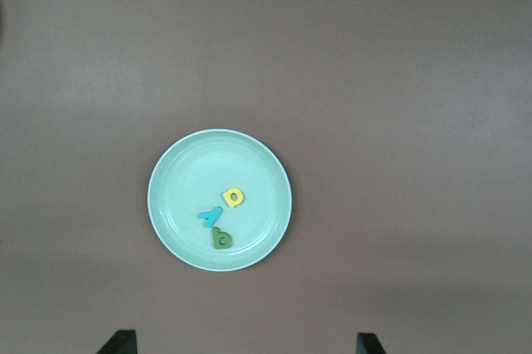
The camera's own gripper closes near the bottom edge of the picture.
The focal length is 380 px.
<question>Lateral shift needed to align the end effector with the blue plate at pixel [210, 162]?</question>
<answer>left 8 cm</answer>
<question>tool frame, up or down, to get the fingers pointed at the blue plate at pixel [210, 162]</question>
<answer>up</answer>
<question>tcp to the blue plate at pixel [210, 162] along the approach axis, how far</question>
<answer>37 cm</answer>
